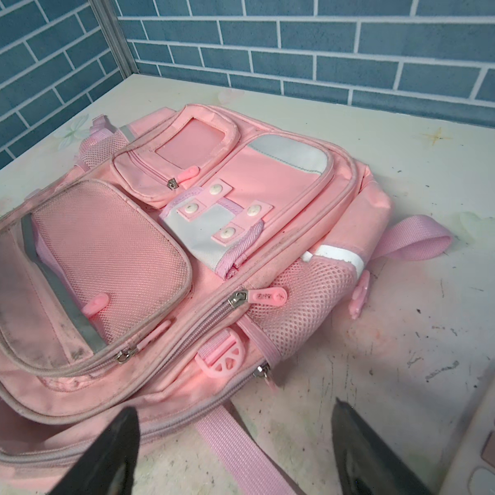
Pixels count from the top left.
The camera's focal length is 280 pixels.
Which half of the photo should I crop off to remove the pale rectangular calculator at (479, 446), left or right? right
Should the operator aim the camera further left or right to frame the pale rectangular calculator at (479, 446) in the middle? right
